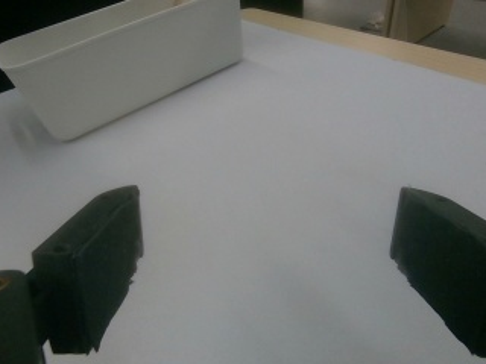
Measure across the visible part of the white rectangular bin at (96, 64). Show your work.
Real size ≈ 25.5 cm
Edges: (23, 95), (239, 21)
Size in the image = √((239 − 23)² + (95 − 21)²) = 228 px
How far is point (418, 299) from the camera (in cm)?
19.0
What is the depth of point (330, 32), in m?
0.528
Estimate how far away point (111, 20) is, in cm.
40.7
